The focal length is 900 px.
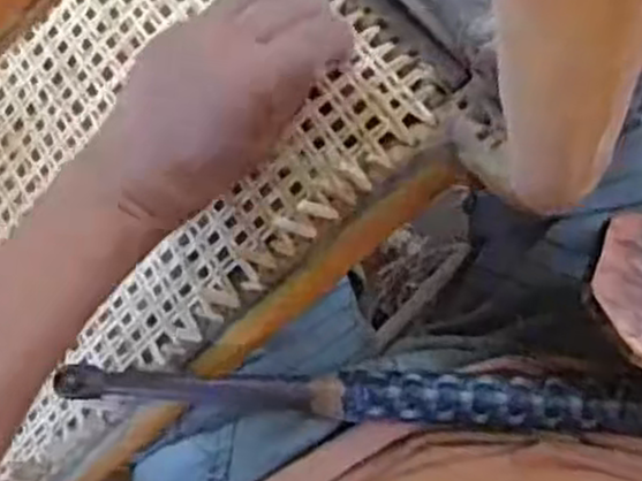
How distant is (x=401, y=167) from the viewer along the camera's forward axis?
0.404 meters

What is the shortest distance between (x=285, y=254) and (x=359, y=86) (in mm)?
87

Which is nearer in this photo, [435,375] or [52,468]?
[435,375]

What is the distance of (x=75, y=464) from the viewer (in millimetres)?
479

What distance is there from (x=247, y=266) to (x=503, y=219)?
0.524 ft

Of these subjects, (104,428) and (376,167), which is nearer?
(376,167)

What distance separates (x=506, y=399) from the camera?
0.423 m

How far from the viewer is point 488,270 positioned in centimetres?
52.4

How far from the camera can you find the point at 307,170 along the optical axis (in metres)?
0.431

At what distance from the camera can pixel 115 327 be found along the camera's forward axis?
18.90 inches

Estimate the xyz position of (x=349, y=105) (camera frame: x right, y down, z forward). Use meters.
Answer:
(0.013, -0.064, 0.430)

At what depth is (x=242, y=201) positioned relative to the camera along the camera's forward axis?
0.449 m

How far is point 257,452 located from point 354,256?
11.4cm

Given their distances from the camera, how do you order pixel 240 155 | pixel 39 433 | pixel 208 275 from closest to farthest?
pixel 240 155 < pixel 208 275 < pixel 39 433

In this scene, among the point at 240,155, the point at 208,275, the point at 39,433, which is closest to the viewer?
the point at 240,155

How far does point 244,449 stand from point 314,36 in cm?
20.6

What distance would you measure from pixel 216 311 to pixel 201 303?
0.011m

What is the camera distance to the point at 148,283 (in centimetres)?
47.3

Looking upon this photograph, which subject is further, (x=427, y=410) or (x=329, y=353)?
(x=329, y=353)

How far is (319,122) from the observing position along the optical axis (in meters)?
0.434

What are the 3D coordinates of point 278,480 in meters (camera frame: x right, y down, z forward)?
(-0.021, 0.120, 0.447)

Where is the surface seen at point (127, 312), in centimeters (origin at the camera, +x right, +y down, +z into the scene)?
(-10.5, 3.9, 47.8)

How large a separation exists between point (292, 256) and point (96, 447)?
0.158 m
